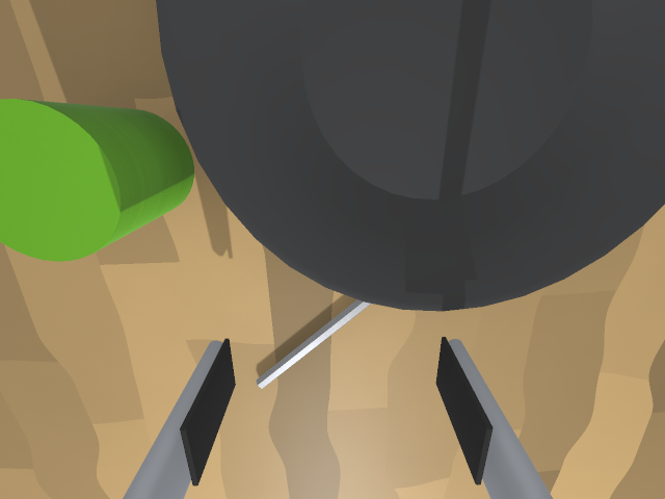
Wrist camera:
Estimate how far from the lens the plate at pixel (426, 135) is.
4 inches

Quick sanity check: the cylinder at pixel (84, 176) more than 5 inches out from the camera?
nope

Any idea how far the cylinder at pixel (84, 176) is from the plate at pixel (426, 135)?
4 inches

